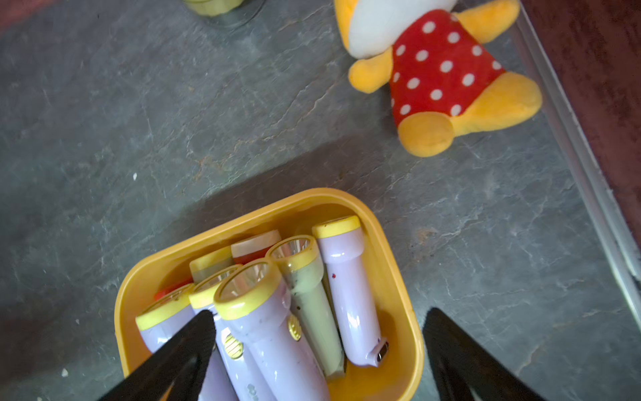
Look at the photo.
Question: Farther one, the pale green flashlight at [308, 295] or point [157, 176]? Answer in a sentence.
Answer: As for the pale green flashlight at [308, 295] and point [157, 176], the farther away is point [157, 176].

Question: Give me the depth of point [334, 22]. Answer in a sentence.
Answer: The camera is separated from point [334, 22] by 25.8 cm.

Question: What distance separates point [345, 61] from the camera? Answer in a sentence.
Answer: Relative to the camera, point [345, 61] sits at a depth of 25.2 cm.

